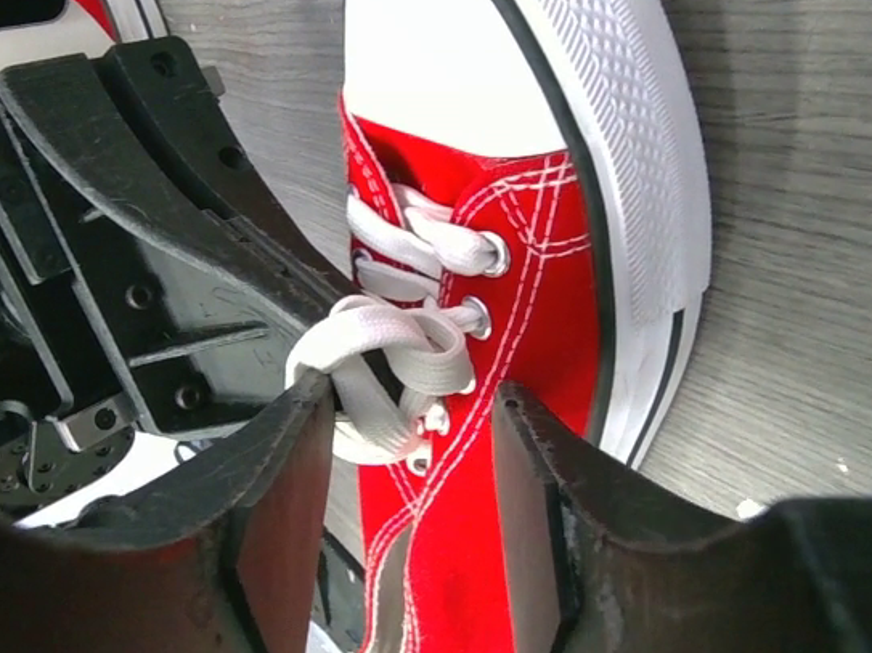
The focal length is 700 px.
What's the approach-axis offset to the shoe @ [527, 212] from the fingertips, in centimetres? 1.6cm
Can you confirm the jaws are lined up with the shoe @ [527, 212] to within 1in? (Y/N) N
